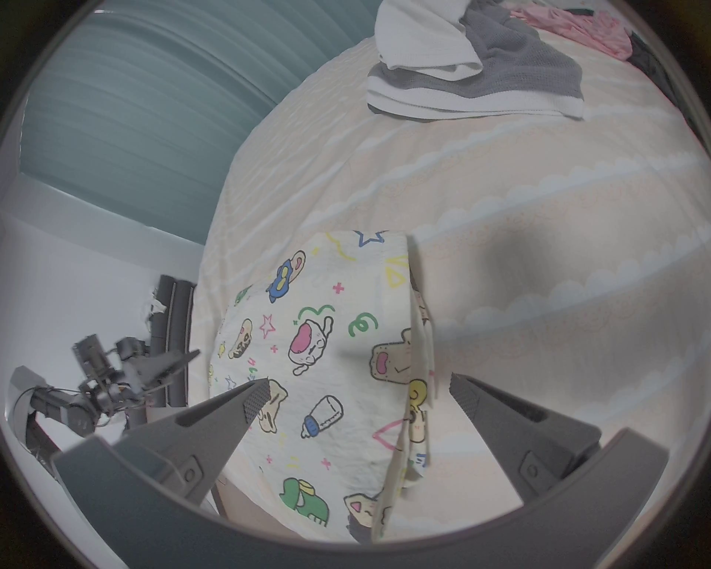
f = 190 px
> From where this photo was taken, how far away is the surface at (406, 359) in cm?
Approximately 10.8 cm.
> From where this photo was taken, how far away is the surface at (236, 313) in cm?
Approximately 22.2 cm.
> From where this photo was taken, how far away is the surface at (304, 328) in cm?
Approximately 14.7 cm.
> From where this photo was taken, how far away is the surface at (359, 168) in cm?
Approximately 21.0 cm.
